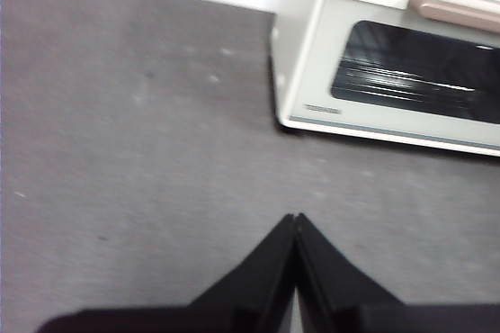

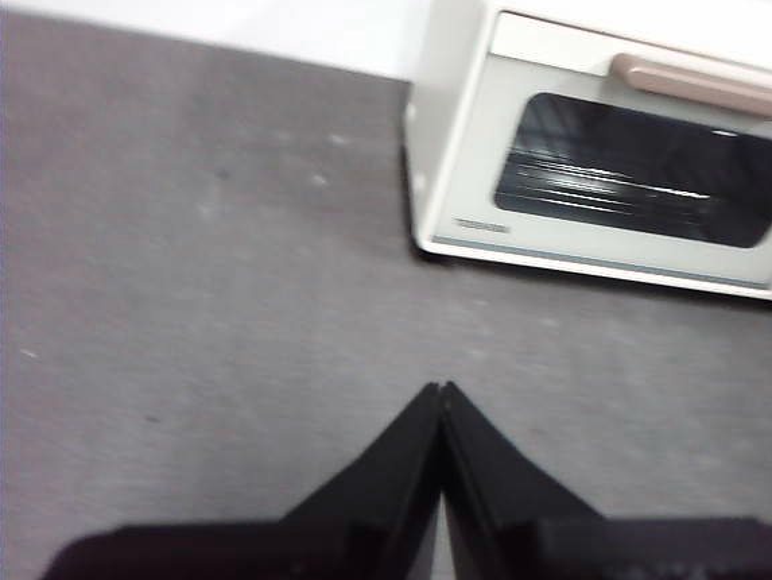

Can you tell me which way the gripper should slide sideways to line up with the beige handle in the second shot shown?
right
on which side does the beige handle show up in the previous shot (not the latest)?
right
